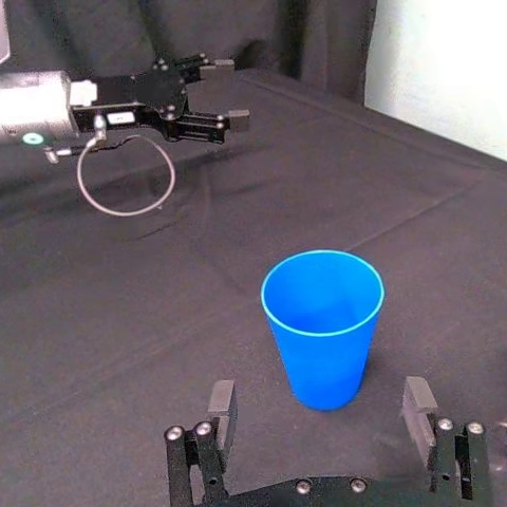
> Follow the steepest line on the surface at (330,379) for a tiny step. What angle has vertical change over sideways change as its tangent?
83°
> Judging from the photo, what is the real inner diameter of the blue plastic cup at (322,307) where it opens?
6.0 centimeters
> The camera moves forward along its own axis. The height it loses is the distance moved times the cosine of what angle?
52°
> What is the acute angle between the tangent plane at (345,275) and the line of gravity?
6°
